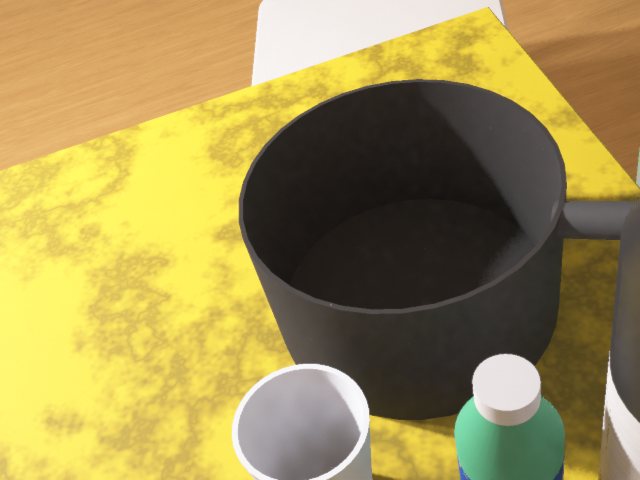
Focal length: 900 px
Which of these two is further from the camera: the bottle at <509, 425>, point <138, 389>?
point <138, 389>

please estimate depth for point <265, 307>
Use millimetres. Leave out the unit.
654

Checking: how far is the pot at <414, 237> from my camera right now, in millimetres? Leave out the unit.
668

As seen in the photo, which lies farther from the camera: point <363, 477> or point <385, 455>?
point <385, 455>

Depth-wise, point <533, 291> or point <183, 311>: which comes first?
point <533, 291>

How far away does point <148, 47> sit from the point where this was shot, in millimetres? Leave out the unit.
2501

From the pot at <414, 237>, how far is the bottle at <509, 425>, in millimetres? Leave out the unit.
275

